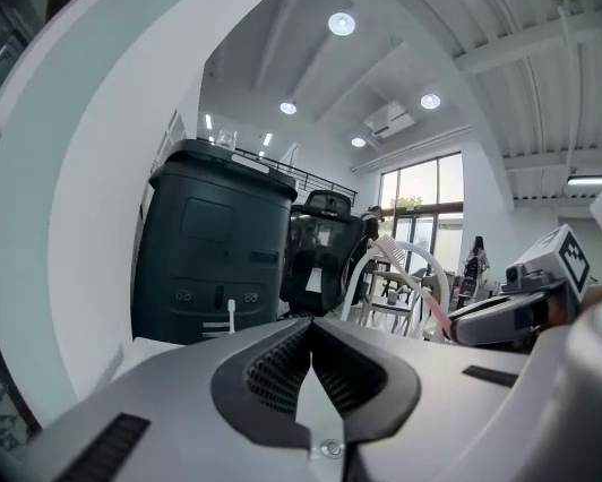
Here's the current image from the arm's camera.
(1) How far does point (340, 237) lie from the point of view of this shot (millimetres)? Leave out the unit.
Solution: 1083
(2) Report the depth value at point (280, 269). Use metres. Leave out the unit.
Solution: 0.714
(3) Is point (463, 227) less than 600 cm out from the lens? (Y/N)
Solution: Y.
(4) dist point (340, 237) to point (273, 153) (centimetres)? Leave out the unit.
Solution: 547.7
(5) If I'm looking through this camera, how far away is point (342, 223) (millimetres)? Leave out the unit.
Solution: 1053
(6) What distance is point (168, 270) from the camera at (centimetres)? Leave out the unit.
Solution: 45.5
